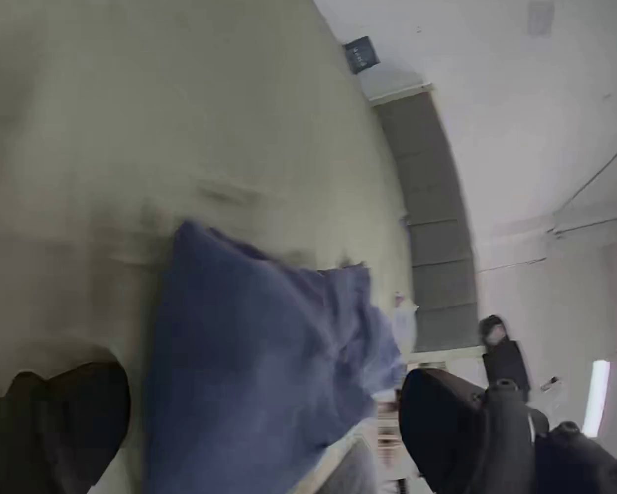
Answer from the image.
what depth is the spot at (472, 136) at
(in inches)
I'd say 64.1in.
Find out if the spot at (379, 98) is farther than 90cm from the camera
yes
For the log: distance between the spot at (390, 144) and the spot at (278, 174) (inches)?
Estimated: 42.2in.
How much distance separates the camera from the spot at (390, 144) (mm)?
Around 1146mm.
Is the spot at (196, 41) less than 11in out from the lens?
yes
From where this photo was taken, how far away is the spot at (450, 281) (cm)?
Close to 97.6cm.
